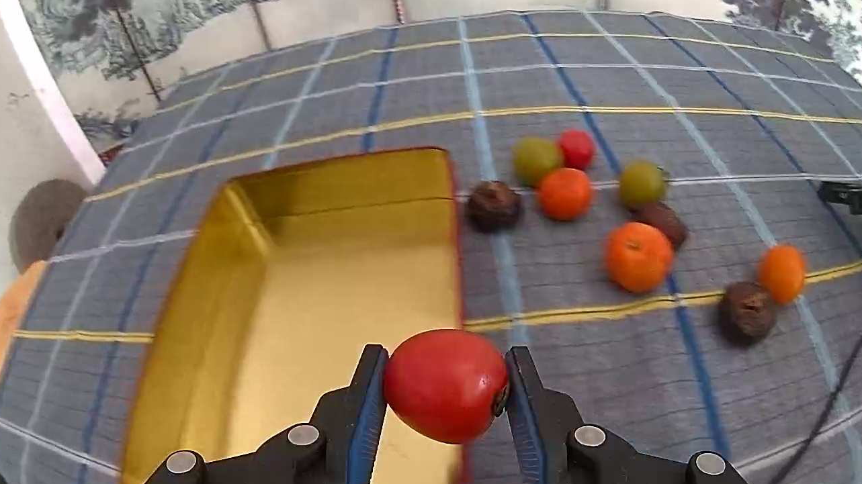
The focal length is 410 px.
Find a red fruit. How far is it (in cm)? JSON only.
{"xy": [443, 380], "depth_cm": 10.0}
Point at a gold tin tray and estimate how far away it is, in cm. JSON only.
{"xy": [313, 262], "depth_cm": 28.0}
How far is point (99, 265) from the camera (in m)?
0.319
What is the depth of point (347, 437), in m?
0.079
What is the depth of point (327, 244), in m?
0.290
